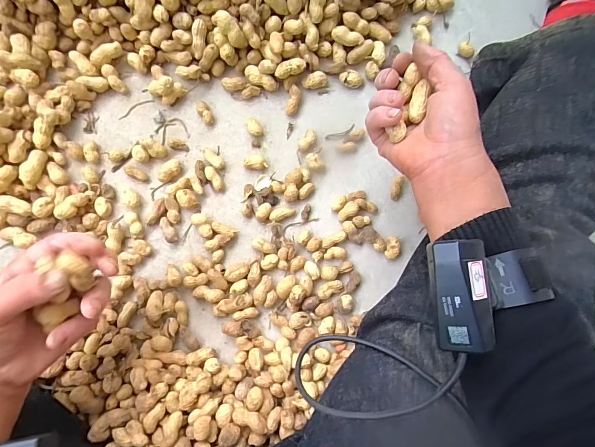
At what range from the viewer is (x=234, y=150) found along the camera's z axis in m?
0.395

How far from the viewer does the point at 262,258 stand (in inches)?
14.76

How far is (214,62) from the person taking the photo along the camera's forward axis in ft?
1.272

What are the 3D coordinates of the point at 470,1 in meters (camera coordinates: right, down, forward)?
(0.217, -0.277, 0.443)

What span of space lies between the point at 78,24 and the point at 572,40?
50.5 cm

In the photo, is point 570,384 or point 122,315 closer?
point 570,384

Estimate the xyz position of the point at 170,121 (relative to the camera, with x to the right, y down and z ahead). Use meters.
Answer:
(-0.141, -0.112, 0.392)

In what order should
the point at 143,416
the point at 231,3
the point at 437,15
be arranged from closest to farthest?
the point at 143,416
the point at 231,3
the point at 437,15

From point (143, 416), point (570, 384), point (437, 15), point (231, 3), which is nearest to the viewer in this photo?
point (570, 384)

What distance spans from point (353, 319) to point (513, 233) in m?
0.185

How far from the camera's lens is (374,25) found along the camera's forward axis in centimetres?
40.8

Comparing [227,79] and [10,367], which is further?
[227,79]

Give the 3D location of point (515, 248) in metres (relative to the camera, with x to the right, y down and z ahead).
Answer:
(0.149, 0.017, 0.242)

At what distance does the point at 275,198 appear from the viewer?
389mm

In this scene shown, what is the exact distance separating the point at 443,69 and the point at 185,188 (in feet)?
0.873

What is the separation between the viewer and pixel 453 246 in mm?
216

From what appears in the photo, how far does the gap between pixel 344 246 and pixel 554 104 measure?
0.808 ft

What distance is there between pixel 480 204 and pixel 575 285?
0.106 meters

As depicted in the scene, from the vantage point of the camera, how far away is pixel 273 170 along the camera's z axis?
0.394 metres

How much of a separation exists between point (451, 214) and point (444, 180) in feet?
0.086

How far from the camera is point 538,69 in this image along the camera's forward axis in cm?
36.0

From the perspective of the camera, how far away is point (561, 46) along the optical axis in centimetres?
36.3
